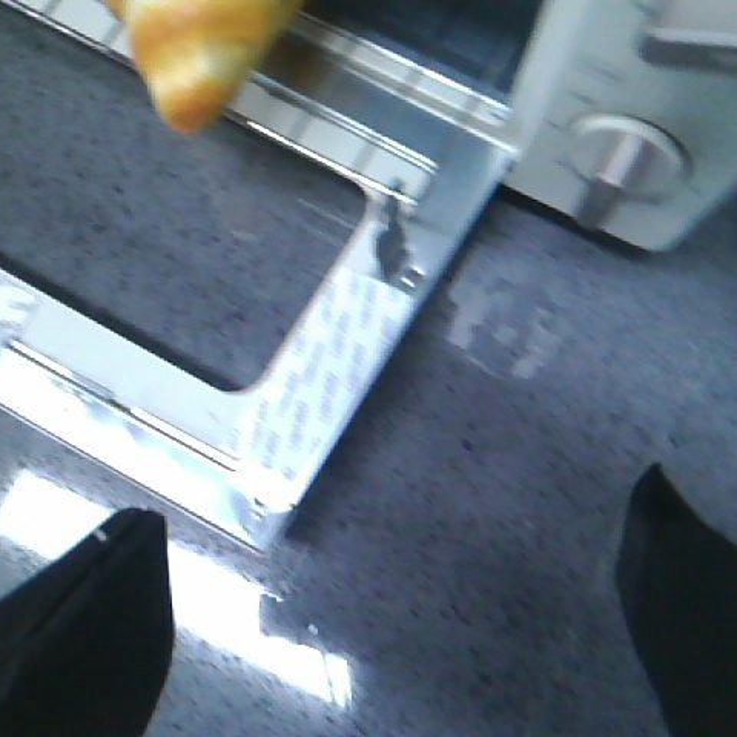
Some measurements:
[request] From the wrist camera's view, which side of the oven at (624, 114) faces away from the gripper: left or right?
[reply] right
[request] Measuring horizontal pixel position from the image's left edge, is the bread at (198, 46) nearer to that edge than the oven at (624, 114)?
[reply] yes
